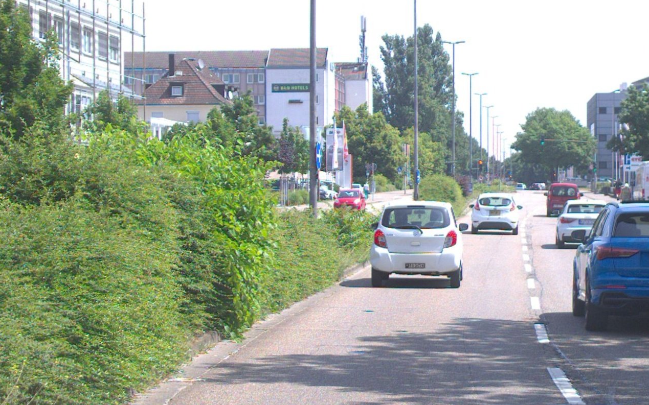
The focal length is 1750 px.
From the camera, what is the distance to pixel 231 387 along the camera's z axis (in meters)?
14.7

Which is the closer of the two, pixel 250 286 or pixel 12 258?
pixel 12 258

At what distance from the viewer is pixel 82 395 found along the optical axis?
11406 mm

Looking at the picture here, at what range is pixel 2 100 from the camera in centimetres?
5328

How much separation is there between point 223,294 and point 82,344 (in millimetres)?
7089

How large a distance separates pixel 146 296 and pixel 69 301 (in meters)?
1.36

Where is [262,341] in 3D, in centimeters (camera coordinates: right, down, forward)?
(-70, 155, 1964)

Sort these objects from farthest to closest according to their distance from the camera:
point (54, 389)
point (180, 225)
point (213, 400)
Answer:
point (180, 225) → point (213, 400) → point (54, 389)

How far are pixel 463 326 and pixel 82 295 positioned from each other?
438 inches

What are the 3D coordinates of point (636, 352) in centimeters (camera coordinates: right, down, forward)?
(342, 163, 1903)

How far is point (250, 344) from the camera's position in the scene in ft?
62.5

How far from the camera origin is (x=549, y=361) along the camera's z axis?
17.7m

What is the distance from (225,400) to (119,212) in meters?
1.72

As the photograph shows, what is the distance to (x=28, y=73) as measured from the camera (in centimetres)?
5371

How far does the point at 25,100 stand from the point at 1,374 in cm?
4473

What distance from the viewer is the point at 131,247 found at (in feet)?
42.8

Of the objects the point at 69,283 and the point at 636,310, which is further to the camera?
the point at 636,310

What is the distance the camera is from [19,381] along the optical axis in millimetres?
10093

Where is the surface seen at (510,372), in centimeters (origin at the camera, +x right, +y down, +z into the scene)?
(176, 161, 1658)

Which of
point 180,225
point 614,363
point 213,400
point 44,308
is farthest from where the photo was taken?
point 614,363

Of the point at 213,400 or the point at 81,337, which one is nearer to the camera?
the point at 81,337

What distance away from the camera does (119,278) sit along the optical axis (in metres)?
12.3

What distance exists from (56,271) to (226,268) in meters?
6.69
